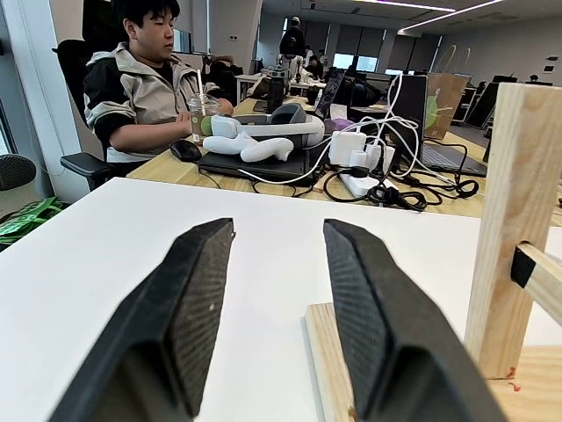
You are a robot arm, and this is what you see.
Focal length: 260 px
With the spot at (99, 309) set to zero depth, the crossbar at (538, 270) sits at -9.9 centimeters.
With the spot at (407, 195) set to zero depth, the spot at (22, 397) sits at -34.9 centimeters.
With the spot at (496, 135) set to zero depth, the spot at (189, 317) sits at -9.5 centimeters.
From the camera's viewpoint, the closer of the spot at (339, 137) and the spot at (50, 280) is the spot at (50, 280).
